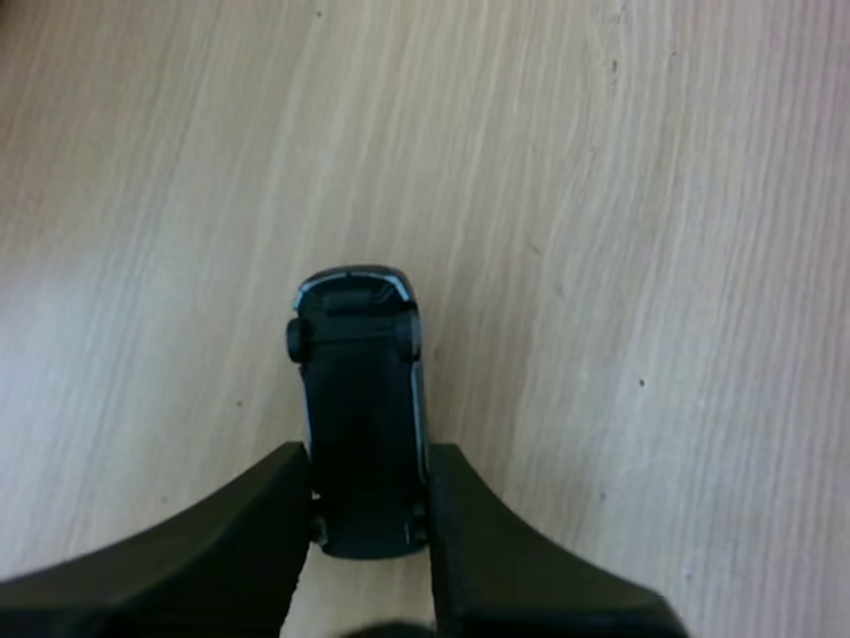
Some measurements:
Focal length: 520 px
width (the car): 2.5 centimetres
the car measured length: 6.4 centimetres
